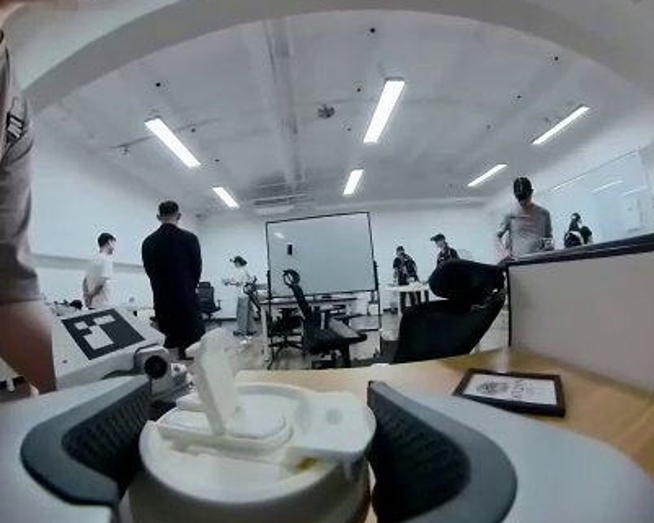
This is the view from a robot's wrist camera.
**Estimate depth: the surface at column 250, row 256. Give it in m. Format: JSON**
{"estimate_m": 5.659}

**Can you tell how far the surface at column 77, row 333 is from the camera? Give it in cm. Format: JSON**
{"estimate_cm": 11.5}

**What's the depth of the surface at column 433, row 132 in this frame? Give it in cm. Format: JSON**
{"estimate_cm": 456.6}

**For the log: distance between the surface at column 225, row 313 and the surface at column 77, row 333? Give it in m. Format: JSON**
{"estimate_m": 5.838}

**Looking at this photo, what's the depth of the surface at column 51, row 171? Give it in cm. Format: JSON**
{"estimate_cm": 181.1}

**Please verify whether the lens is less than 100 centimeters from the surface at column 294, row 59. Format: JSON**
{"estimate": false}

